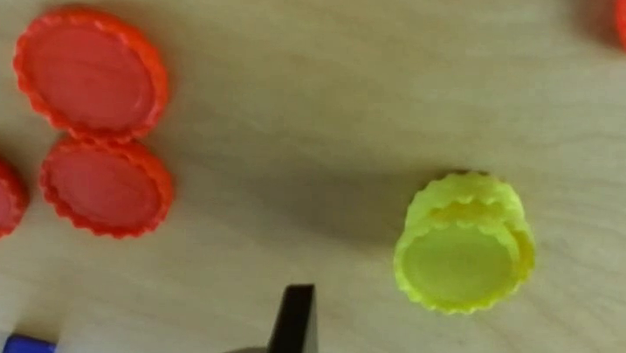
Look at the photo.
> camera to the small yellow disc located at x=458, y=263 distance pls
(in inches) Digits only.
6.1
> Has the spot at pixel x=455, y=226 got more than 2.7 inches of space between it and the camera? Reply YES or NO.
YES
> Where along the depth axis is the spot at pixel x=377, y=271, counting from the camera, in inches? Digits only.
7.5
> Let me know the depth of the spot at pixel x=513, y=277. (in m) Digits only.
0.157
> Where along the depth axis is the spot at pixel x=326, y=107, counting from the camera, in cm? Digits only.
15.5
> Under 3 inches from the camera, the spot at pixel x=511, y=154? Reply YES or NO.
NO
